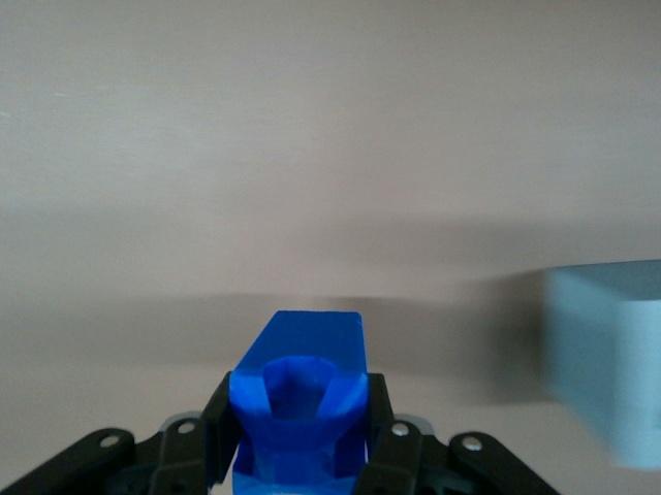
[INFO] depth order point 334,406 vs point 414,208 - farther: point 414,208
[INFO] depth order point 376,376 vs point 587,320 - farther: point 587,320
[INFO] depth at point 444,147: 25.4 centimetres
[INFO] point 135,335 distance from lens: 27.6 centimetres
